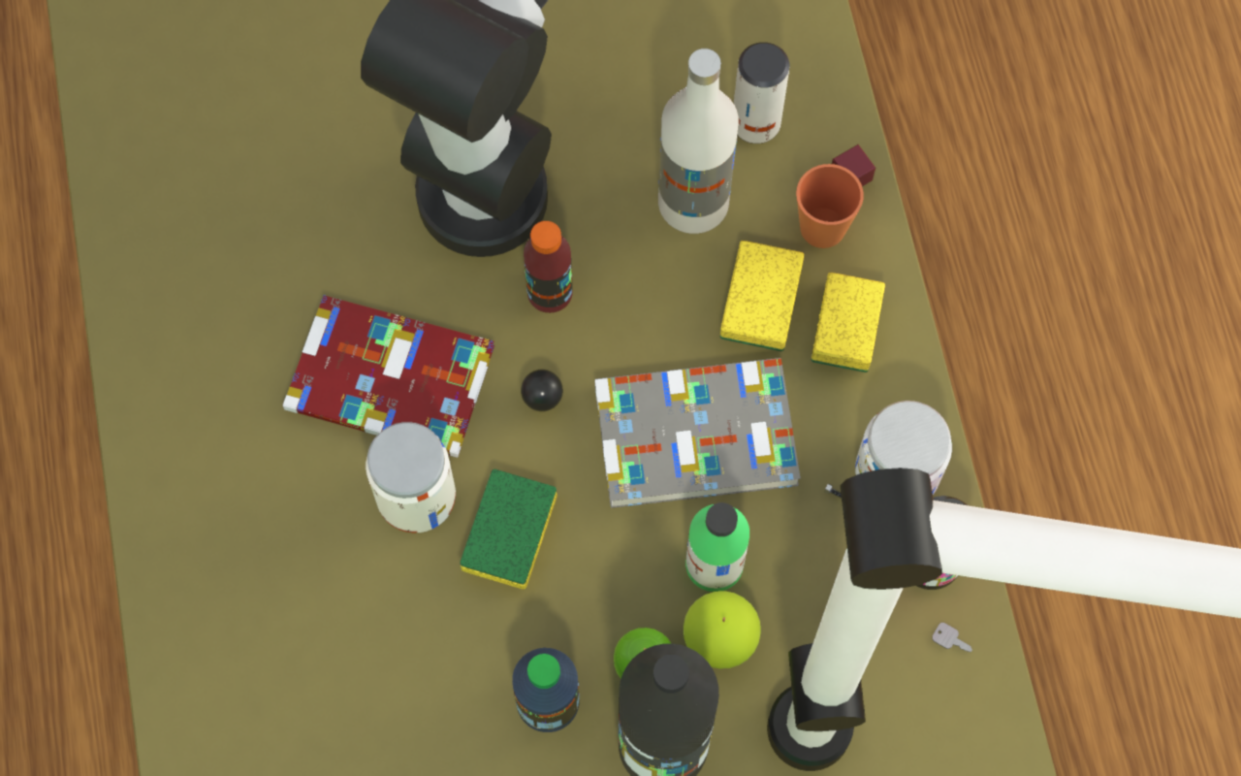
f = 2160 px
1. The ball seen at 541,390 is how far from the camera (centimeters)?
As far as I can tell, the ball seen at 541,390 is 219 centimeters from the camera.
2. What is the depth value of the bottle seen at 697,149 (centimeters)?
The bottle seen at 697,149 is at a depth of 212 centimeters.
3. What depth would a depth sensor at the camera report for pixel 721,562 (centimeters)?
In camera coordinates, pixel 721,562 has a depth of 206 centimeters.
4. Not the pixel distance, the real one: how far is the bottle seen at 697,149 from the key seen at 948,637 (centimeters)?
The real-world distance between the bottle seen at 697,149 and the key seen at 948,637 is approximately 54 centimeters.
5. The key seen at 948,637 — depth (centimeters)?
The distance from the camera to the key seen at 948,637 is 214 centimeters.
